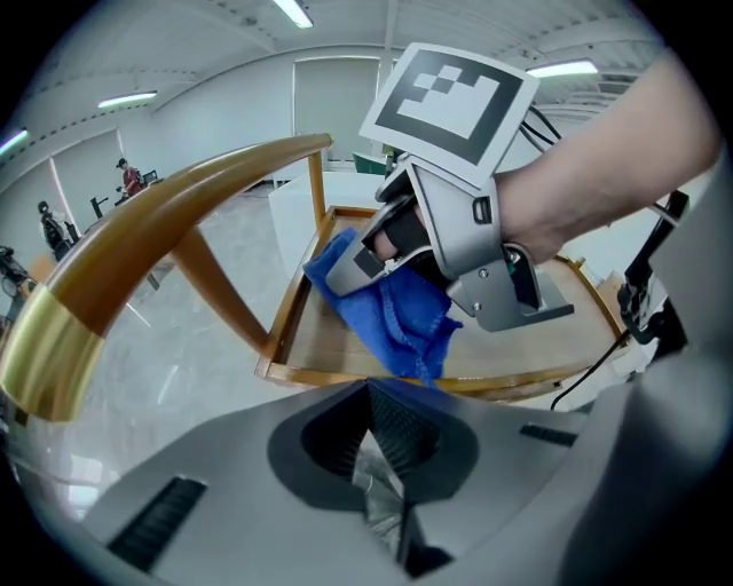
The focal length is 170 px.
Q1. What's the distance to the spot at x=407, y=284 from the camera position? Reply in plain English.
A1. The depth at the spot at x=407, y=284 is 141 millimeters.

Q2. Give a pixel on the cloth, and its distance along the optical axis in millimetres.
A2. x=389, y=308, 138 millimeters

